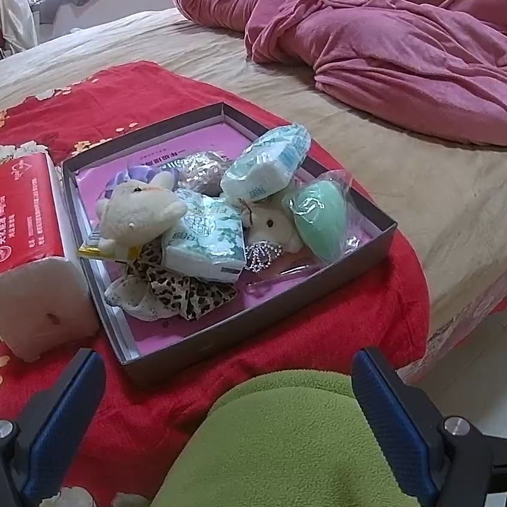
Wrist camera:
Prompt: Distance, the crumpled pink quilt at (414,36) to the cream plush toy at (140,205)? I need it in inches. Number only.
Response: 18.5

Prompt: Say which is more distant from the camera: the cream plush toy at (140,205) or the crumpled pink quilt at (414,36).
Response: crumpled pink quilt

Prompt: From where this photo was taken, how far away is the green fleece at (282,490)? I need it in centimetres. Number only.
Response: 13.1

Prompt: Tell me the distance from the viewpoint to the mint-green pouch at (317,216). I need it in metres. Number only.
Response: 0.253

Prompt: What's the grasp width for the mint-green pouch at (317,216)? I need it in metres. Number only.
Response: 0.042

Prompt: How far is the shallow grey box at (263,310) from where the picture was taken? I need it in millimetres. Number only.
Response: 234

